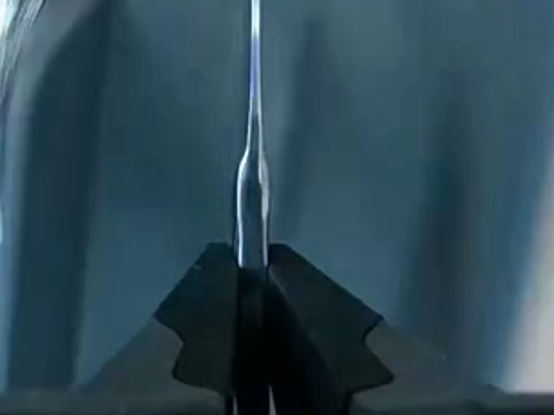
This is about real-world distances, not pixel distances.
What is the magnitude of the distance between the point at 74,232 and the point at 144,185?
0.024 metres

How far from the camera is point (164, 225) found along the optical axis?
0.562ft

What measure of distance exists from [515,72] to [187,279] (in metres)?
0.129

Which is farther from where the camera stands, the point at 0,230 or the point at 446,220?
the point at 446,220

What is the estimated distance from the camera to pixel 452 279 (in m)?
0.184

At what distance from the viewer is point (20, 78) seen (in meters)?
0.142

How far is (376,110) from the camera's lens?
0.172m

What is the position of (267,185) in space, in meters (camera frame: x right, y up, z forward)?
(-0.003, 0.007, 0.174)

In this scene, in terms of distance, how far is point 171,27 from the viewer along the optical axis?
0.162 metres

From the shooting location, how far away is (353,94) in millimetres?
171

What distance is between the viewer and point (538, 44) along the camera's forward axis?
0.174 m

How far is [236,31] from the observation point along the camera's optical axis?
16.5 centimetres

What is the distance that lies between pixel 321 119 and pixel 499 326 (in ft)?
0.272

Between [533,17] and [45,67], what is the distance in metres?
0.136

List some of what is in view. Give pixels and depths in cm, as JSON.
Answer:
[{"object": "table knife", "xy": [254, 74], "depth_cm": 16.7}]

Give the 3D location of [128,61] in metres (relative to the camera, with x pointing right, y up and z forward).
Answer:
(-0.043, 0.042, 0.161)
